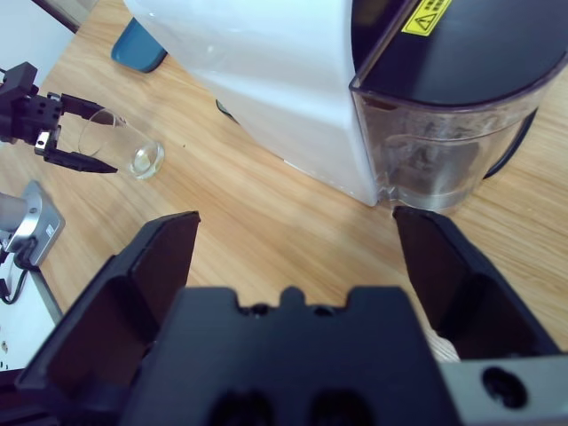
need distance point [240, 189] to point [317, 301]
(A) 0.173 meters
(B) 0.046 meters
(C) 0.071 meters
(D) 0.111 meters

(A) 0.173 meters

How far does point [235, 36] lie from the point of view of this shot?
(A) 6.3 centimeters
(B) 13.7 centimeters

(B) 13.7 centimeters

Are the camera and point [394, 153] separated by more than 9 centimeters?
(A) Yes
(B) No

(A) Yes

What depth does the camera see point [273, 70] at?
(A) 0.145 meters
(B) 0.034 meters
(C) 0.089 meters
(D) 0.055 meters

(A) 0.145 meters

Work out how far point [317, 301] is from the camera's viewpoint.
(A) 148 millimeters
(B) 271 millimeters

(B) 271 millimeters

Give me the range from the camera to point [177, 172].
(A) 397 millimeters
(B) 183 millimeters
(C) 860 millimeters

(A) 397 millimeters

